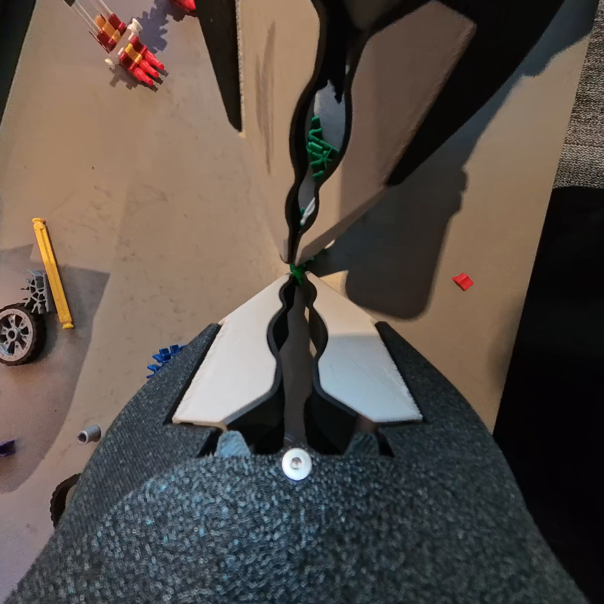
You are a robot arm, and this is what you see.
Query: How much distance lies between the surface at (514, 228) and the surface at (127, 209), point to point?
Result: 9.7 inches.
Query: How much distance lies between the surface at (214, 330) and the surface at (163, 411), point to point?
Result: 1.3 inches.
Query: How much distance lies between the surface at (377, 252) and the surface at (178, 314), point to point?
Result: 5.4 inches.
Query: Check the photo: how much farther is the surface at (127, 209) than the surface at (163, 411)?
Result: 4.5 inches.
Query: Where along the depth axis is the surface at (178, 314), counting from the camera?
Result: 6.8 inches.
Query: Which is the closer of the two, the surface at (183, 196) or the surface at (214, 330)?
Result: The surface at (214, 330).
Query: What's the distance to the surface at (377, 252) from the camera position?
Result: 6.0 inches.
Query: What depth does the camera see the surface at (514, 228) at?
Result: 5.5 inches.
